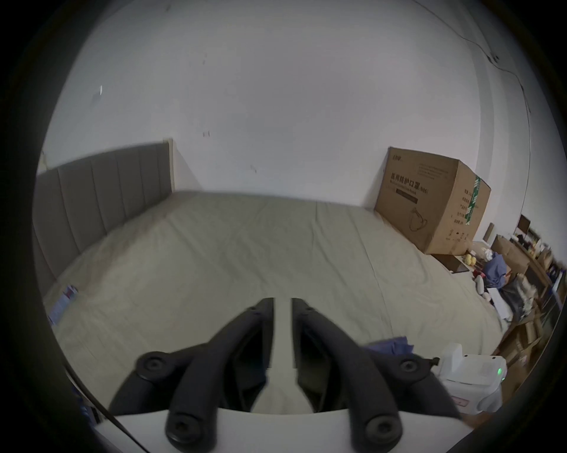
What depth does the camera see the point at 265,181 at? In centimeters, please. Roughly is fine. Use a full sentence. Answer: The point at 265,181 has a depth from the camera of 106 cm.
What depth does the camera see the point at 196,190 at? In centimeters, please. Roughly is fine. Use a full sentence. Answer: The point at 196,190 has a depth from the camera of 105 cm.
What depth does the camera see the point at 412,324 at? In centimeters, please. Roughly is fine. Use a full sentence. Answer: The point at 412,324 has a depth from the camera of 30 cm.
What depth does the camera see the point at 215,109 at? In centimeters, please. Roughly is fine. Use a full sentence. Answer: The point at 215,109 has a depth from the camera of 82 cm.
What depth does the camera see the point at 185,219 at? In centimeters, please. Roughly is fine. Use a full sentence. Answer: The point at 185,219 has a depth from the camera of 65 cm.
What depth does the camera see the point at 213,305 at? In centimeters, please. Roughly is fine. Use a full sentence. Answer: The point at 213,305 has a depth from the camera of 32 cm.
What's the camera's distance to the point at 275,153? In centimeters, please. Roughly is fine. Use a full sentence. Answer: The range from the camera to the point at 275,153 is 98 cm.
